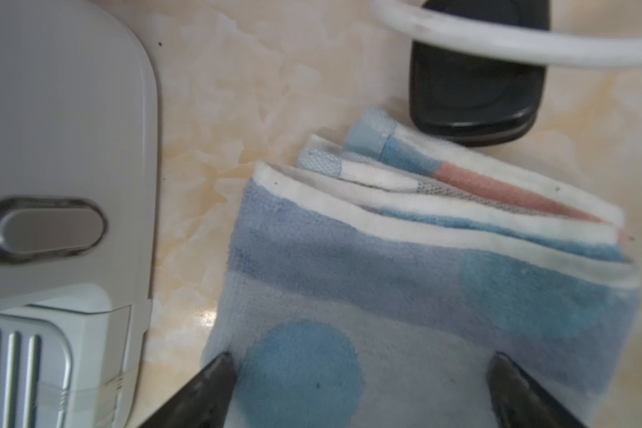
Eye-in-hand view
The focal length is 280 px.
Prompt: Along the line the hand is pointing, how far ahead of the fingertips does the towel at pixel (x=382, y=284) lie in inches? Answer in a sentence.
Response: The towel at pixel (x=382, y=284) is 0.6 inches ahead.

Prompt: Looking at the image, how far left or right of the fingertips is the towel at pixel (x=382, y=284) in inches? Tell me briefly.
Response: 0.3 inches right, more or less.

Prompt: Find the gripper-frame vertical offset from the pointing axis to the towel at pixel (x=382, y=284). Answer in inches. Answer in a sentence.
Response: Shift 0.9 inches up.

